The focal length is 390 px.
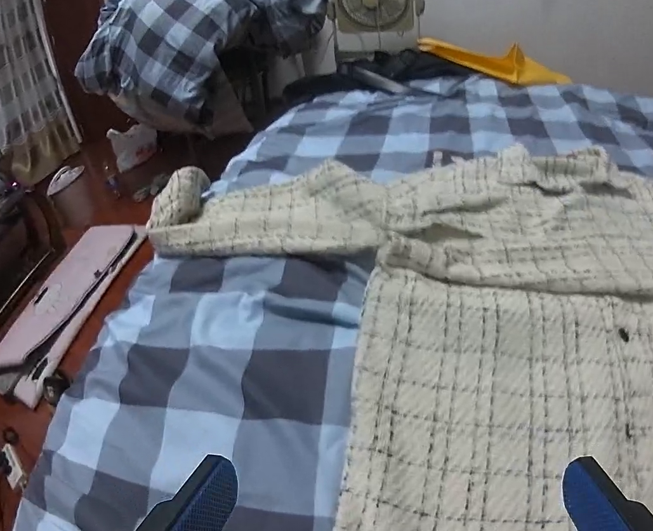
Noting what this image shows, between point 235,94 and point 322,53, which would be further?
point 322,53

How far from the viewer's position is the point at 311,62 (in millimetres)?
1993

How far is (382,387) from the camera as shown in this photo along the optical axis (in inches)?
11.83

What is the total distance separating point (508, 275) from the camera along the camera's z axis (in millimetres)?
360

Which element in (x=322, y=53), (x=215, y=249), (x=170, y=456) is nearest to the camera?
(x=170, y=456)

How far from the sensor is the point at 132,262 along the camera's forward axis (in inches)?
55.32

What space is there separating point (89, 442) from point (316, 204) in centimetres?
39.7

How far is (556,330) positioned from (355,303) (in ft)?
0.64

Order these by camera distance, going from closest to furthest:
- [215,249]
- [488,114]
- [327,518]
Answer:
[327,518] → [215,249] → [488,114]

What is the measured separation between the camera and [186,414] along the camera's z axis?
1.071ft

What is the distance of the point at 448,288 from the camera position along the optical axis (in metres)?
0.36

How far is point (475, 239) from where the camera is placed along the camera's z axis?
407mm

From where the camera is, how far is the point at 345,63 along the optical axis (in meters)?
0.96

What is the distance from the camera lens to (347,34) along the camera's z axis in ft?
5.82

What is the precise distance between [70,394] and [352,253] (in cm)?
38.0

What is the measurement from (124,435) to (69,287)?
1.30 metres

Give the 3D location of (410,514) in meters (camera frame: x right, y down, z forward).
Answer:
(0.053, 0.171, 0.227)

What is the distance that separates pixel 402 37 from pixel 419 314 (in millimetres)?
1804

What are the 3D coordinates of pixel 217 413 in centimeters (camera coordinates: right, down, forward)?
(-10.1, 12.6, 32.2)

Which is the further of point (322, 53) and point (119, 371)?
point (322, 53)

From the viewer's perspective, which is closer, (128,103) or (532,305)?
(532,305)

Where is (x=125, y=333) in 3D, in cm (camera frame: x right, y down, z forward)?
(-24.4, 6.7, 42.1)

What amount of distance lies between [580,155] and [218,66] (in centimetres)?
119.1
